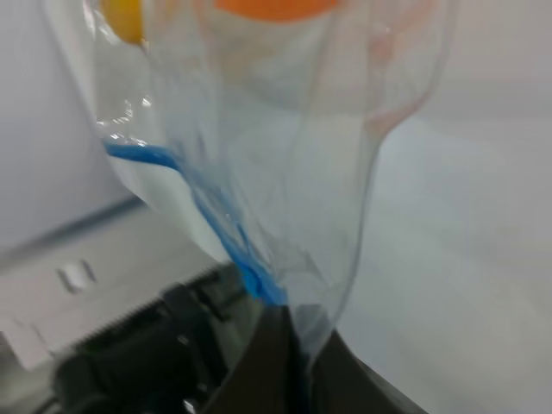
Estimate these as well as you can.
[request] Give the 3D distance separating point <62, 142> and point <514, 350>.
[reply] ~79.7 cm
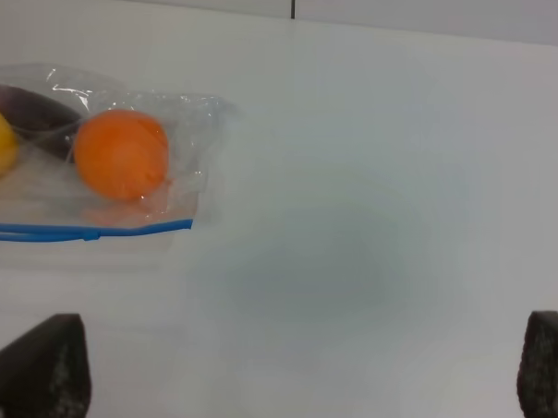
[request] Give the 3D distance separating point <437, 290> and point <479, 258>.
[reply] ~5.1 cm
